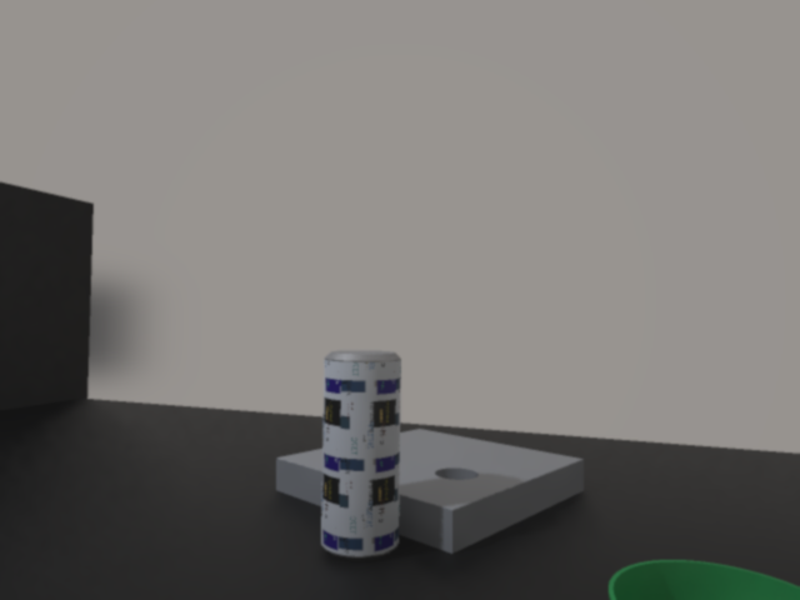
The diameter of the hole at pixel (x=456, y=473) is 0.036 m.
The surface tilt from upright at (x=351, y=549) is 1 degree.
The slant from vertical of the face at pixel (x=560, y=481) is 0 degrees.
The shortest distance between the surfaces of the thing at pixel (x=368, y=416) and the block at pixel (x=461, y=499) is 0.010 m.
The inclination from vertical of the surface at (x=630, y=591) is 9 degrees.
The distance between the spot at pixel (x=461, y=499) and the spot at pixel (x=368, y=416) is 0.101 m.
